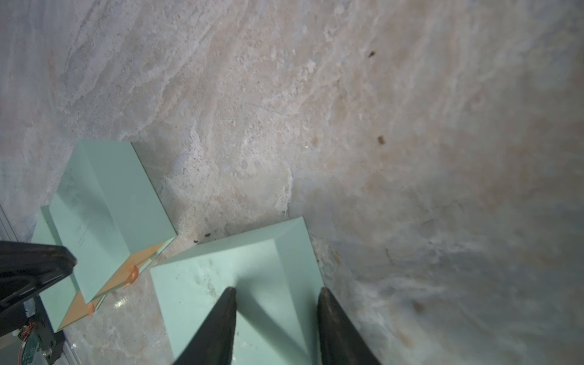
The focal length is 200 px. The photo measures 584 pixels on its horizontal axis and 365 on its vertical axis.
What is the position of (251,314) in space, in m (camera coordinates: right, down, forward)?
(-0.012, 0.055, 0.091)

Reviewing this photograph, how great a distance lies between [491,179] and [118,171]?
0.223 m

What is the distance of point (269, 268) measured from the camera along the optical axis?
0.086m

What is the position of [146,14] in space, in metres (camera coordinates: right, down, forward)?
(-0.102, -0.121, 0.158)

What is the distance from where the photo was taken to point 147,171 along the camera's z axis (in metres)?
0.175

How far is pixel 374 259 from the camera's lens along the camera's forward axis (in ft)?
0.333

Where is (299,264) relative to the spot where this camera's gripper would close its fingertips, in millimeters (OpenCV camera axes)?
(9, -15, 1)

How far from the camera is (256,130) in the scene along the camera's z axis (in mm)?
124

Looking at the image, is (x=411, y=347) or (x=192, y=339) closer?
(x=192, y=339)

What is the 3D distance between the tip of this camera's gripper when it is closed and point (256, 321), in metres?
0.013

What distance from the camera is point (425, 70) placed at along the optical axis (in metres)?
0.086

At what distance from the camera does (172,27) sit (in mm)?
147

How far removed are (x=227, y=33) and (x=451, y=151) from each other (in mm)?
134

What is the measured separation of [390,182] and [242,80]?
9.9cm

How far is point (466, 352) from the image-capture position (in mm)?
89

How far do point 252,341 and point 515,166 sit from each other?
0.410 ft

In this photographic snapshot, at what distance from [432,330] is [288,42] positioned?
150 millimetres

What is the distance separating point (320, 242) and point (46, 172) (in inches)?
14.65

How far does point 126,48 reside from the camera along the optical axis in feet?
0.564

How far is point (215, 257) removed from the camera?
3.93 inches

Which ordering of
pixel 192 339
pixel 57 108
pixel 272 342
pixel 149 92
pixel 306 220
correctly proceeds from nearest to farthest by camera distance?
pixel 192 339
pixel 272 342
pixel 306 220
pixel 149 92
pixel 57 108

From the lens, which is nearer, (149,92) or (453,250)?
(453,250)

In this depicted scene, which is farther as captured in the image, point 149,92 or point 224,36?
point 149,92

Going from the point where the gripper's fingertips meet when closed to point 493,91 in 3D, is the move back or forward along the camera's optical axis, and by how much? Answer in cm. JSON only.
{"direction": "back", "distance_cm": 1.8}

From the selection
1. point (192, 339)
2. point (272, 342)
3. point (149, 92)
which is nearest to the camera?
point (192, 339)

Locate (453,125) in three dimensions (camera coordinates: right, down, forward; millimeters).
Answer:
(72, -22, 84)

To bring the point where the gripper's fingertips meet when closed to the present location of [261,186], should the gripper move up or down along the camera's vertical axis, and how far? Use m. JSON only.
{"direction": "up", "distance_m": 0.048}
